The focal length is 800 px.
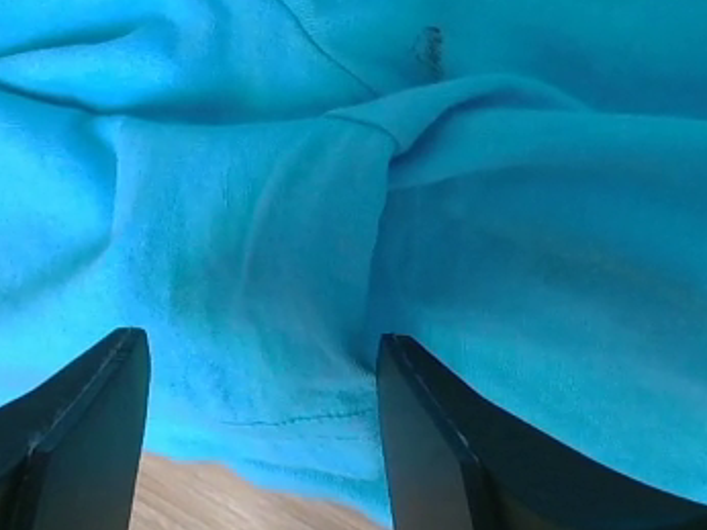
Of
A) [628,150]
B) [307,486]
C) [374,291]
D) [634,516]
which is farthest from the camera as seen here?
[307,486]

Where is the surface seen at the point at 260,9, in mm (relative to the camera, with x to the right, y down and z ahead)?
(-18, -48, 150)

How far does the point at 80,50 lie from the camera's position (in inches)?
6.73

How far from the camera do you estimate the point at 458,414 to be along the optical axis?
10.3cm

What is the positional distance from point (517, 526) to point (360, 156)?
8.2cm

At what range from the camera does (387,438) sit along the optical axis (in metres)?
0.137

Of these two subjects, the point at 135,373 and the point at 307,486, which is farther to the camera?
the point at 307,486

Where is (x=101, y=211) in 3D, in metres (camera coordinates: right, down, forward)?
(-0.055, -0.011, 0.169)

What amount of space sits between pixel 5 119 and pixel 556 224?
12.3cm

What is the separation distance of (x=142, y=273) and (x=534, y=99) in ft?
0.272

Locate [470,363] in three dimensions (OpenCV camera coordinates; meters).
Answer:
(0.022, 0.019, 0.158)

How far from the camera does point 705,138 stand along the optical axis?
12.7cm

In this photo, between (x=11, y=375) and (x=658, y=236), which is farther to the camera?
(x=11, y=375)

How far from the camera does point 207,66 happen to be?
15.7cm

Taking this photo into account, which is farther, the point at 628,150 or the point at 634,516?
the point at 628,150

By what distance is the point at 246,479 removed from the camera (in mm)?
218

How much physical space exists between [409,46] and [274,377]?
0.069 meters

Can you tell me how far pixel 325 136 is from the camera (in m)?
0.140

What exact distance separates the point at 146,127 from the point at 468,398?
0.091 m

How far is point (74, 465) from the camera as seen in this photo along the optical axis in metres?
0.093

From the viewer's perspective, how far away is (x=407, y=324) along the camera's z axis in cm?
15.8

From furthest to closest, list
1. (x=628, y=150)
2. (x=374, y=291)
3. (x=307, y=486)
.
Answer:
(x=307, y=486) > (x=374, y=291) > (x=628, y=150)
